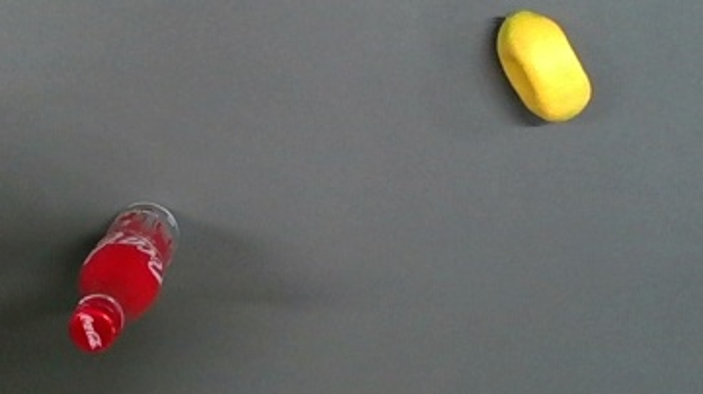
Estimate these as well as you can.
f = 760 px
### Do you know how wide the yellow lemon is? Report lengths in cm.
4.9

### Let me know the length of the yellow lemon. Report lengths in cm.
8.7

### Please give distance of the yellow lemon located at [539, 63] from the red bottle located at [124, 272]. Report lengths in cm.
32.3

